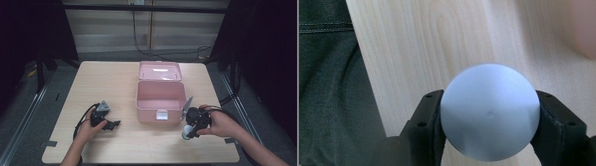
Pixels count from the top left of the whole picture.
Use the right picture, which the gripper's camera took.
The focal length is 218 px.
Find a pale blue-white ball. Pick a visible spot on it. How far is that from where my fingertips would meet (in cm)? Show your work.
Where the fingertips would meet: pixel (484, 107), depth ≈ 11.2 cm
Pale blue-white ball: pixel (488, 111), depth ≈ 8.6 cm
Ahead = object depth − fingertip depth = 8.6 − 11.2 = -2.6 cm
Right of the fingertips ≈ 0.0 cm
Down from the fingertips ≈ 0.0 cm
Total distance = √(ahead² + right² + down²) = √((-2.6)² + 0.0² + 0.0²) = 2.6 cm
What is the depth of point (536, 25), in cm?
17.1
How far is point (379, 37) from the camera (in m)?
0.181
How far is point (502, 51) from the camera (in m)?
0.176
